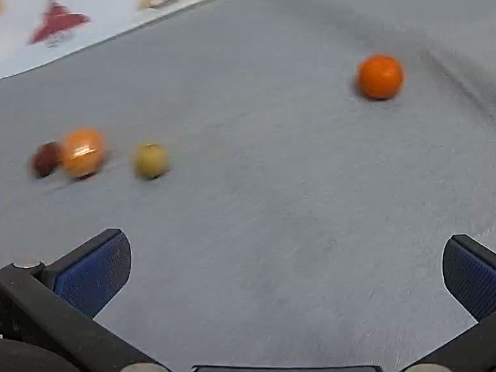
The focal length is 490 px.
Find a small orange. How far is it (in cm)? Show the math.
Position in the image: (380, 75)
Edges: (358, 77), (403, 77)
Size in the image = 403 - 358 = 45 px
Physical size: about 3.6 cm
Depth = focal length * physical size / size in the image = 490 * 3.6 / 45 = 39.2 cm
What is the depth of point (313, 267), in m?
0.279
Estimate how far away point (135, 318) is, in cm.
26.5
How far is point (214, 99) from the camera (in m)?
0.413
